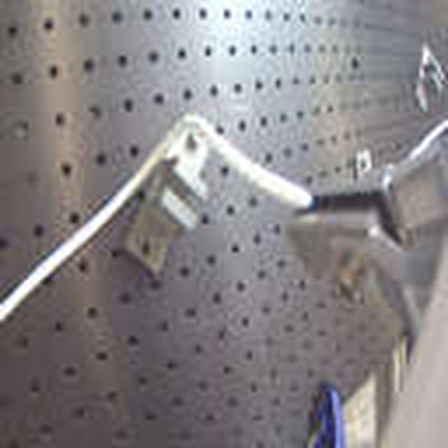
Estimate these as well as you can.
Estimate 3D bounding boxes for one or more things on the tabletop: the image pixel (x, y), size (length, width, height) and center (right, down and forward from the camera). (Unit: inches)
- metal bracket: [162, 215]; [3.2, 1.3, 1.1]; [-1.3, -0.5, 9.9] in

